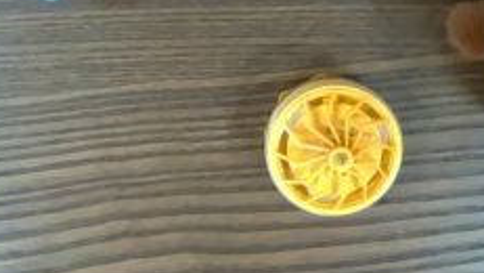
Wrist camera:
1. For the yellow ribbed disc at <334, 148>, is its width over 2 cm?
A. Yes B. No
A
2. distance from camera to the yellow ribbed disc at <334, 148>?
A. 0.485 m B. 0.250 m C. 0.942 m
B
